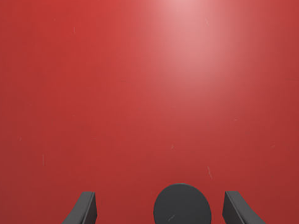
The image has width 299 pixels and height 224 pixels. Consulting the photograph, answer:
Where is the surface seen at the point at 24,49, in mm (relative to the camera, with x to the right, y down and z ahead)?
(-250, -124, 407)

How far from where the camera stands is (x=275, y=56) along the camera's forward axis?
0.316 meters

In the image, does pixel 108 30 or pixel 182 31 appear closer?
pixel 182 31

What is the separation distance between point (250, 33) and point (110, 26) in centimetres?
24.5

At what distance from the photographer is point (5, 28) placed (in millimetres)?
436

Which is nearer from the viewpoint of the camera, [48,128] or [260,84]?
[260,84]

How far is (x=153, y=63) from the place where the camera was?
1.139 ft

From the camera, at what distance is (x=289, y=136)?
0.275 meters

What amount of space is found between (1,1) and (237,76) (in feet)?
1.763

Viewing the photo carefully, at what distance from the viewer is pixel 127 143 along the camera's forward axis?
307 mm

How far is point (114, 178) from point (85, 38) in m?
0.264

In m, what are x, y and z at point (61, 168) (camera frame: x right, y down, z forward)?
(-0.133, 0.085, 0.311)

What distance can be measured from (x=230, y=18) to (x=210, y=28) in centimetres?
3.7

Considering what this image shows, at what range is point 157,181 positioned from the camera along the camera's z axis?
0.928 feet

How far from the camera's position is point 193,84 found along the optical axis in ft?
1.057

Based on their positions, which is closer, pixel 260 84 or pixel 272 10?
pixel 260 84

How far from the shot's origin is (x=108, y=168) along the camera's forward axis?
11.79 inches
